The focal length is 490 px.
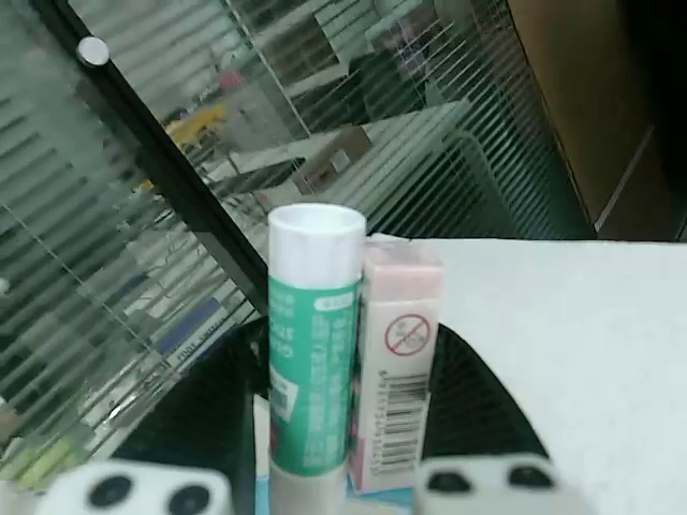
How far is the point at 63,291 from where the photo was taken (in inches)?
24.02

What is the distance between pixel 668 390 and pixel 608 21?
3.523 ft

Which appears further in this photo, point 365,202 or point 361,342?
point 365,202

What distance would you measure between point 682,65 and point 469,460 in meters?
1.581

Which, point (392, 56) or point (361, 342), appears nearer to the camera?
point (361, 342)

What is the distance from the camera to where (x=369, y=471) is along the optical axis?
0.122 m

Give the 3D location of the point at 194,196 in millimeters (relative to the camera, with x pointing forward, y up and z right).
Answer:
(667, 73, -195)

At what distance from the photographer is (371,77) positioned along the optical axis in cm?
82.7

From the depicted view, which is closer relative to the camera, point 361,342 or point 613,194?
point 361,342

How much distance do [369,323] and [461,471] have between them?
0.038 m

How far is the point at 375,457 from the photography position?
0.121m

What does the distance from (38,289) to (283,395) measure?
1.959 ft

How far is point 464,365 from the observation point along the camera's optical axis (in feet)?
0.350

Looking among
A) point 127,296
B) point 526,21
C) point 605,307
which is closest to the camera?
point 605,307

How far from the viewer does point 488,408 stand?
0.303 ft

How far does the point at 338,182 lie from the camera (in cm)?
81.5

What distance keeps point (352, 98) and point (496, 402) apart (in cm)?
77.3

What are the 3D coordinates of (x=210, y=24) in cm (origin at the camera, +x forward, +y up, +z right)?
(67.9, 31.4, -17.5)

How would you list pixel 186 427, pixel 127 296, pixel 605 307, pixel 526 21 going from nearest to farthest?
pixel 186 427
pixel 605 307
pixel 127 296
pixel 526 21

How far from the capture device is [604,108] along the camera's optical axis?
3.856ft

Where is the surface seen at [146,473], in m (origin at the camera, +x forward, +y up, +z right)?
(0.074, -0.034, -0.029)

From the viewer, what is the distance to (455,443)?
0.084 m

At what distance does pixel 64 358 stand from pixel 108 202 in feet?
0.673
